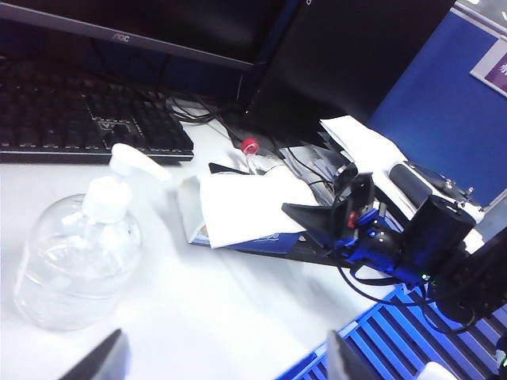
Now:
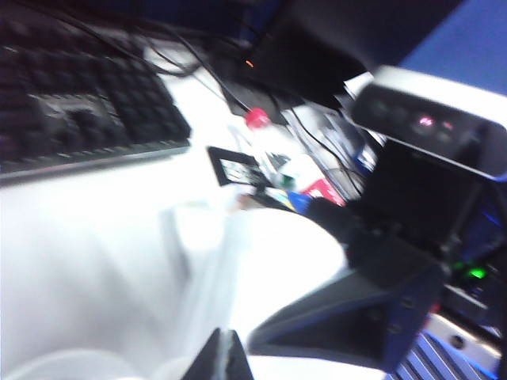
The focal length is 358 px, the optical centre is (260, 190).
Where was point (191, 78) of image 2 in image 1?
[204, 125]
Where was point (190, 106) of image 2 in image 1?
[201, 140]
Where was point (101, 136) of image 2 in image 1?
[131, 139]
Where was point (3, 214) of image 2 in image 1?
[70, 176]
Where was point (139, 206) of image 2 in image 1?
[153, 187]
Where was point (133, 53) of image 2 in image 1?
[157, 100]
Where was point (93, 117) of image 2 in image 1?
[127, 129]
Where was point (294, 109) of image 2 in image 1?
[289, 147]
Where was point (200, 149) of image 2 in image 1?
[204, 164]
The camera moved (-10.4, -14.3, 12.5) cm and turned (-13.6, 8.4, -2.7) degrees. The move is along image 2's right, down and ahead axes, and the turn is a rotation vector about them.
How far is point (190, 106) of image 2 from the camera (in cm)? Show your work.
In image 1: (201, 140)
Lens distortion: small
With the camera's turn undone = (201, 140) rotated by (13.6, -8.4, 2.7) degrees = (144, 40)
Disparity in y = 40 - 106 = -66 px
Pixels from centre = 40 - 190 = -150 px
Depth = (focal length · move down - pixels from centre · move ahead) / disparity = (358 · (-14.3) - (-150) · 12.5) / (-66) = (-5119.4 - (-1875)) / (-66) = -3244.4 / (-66) = 49.2 cm
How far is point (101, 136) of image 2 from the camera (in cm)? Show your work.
In image 1: (131, 139)
Lens distortion: small
With the camera's turn undone = (131, 139) rotated by (13.6, -8.4, 2.7) degrees = (61, 32)
Disparity in y = 32 - 136 = -104 px
Pixels from centre = 32 - 190 = -158 px
Depth = (focal length · move down - pixels from centre · move ahead) / disparity = (358 · (-14.3) - (-158) · 12.5) / (-104) = (-5119.4 - (-1975)) / (-104) = -3144.4 / (-104) = 30.2 cm
